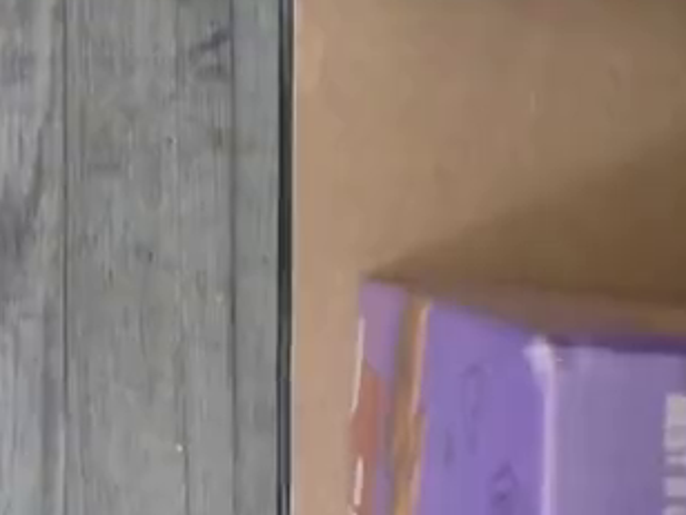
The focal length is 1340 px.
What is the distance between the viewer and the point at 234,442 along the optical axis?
37.8cm

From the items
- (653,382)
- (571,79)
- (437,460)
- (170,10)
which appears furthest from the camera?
(170,10)

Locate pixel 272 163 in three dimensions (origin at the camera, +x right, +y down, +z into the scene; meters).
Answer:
(-0.020, -0.026, 0.378)

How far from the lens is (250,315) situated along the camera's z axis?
1.240 feet

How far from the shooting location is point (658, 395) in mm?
111

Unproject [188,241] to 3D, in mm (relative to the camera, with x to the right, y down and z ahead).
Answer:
(-44, -4, 377)

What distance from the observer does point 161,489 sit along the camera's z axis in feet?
1.236

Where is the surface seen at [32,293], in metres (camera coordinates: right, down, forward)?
(-0.087, 0.010, 0.374)

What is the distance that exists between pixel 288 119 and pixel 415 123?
0.030 meters

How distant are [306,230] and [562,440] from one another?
0.202m

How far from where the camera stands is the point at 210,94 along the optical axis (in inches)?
14.81

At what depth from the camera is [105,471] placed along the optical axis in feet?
1.233

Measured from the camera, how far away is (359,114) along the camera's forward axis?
310mm

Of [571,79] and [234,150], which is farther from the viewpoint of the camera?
[234,150]

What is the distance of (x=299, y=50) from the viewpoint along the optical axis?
31.0 cm

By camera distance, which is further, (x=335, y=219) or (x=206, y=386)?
(x=206, y=386)

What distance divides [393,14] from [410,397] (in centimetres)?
14.0

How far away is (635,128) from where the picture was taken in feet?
1.019

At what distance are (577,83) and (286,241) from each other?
77 millimetres

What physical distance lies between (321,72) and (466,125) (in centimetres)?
3.6

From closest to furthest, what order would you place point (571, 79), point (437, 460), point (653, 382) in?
point (653, 382), point (437, 460), point (571, 79)

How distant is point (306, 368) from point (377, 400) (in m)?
0.074

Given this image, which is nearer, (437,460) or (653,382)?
(653,382)
